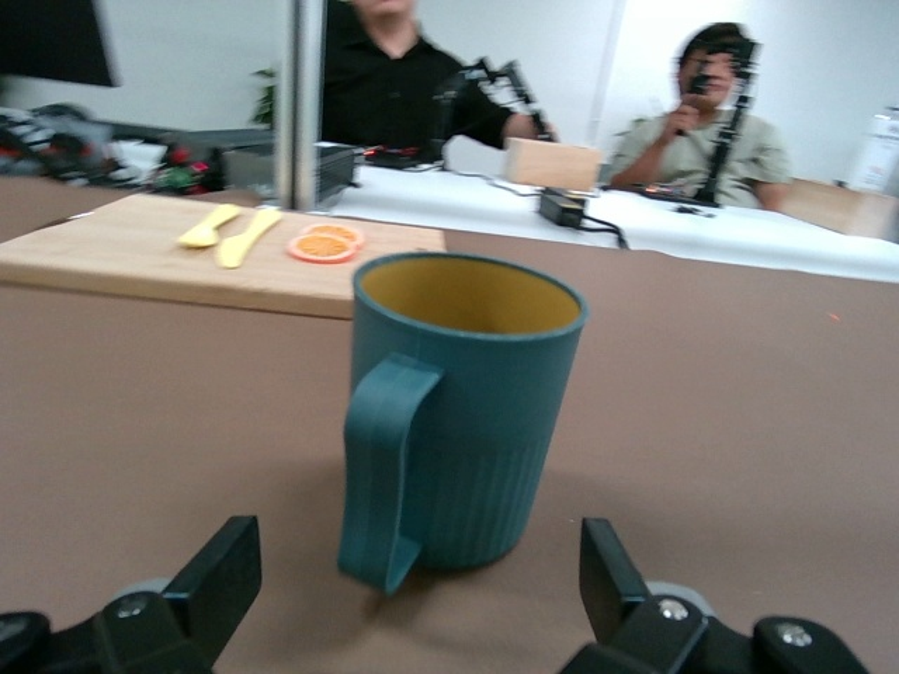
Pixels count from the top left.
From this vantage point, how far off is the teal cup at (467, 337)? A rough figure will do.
154mm.
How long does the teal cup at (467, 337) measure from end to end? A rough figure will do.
118mm.
